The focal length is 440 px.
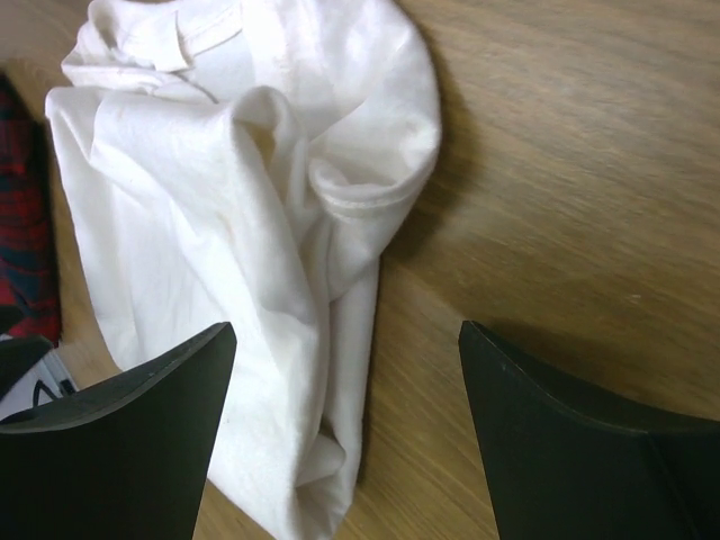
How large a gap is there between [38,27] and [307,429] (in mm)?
416

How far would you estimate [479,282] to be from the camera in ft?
0.494

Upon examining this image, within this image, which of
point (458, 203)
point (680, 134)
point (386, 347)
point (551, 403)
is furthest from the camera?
point (386, 347)

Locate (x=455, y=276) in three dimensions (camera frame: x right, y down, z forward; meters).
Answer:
(0.033, 0.001, 0.157)

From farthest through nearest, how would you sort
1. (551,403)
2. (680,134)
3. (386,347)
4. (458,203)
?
(386,347)
(458,203)
(680,134)
(551,403)

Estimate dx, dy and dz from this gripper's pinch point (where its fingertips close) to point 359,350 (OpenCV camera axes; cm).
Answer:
(0.5, 1.3, 3.4)

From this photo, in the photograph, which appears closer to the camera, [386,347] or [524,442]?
[524,442]

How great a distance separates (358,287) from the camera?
0.566ft

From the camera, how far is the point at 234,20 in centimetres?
19.4

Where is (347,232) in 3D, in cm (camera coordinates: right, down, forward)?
(-0.6, -1.4, 15.3)

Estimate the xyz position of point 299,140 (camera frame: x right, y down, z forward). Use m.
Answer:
(-0.022, -0.047, 0.156)

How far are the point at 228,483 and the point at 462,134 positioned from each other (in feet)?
0.618

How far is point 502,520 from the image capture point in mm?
106

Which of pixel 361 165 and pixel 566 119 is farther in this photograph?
pixel 361 165

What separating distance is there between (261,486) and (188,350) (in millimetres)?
107

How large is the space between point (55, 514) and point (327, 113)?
149mm

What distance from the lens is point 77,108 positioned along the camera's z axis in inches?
9.54

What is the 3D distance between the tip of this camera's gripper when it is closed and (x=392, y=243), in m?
0.042

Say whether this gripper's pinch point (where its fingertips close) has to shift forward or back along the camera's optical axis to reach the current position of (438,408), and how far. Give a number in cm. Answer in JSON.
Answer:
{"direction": "forward", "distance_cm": 2.7}

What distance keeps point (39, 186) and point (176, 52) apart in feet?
1.094

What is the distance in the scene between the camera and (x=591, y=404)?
7.7cm

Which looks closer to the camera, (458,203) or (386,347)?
(458,203)

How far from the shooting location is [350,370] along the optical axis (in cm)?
18.5

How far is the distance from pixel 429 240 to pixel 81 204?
23.4 centimetres

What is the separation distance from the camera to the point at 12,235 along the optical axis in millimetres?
465

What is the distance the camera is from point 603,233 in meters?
0.121

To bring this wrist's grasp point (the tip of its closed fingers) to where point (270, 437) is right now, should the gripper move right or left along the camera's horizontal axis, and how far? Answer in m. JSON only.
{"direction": "left", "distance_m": 0.033}
